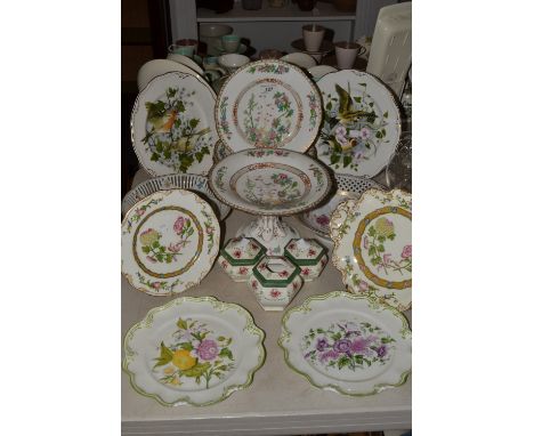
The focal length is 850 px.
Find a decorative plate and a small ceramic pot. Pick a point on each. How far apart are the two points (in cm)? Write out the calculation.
Decorative plate: at (193, 352), depth ~ 138.8 cm
Small ceramic pot: at (275, 282), depth ~ 147.8 cm
Offset in the image plane ~ 17.3 cm
Depth offset = 147.8 - 138.8 = 9.0 cm
Distance = sqrt(offset in the image plane**2 + depth offset**2) = sqrt(17.3**2 + 9.0**2) = 19.5 cm
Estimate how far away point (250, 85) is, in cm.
172.4
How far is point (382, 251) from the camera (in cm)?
153.2
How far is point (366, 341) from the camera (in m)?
1.42
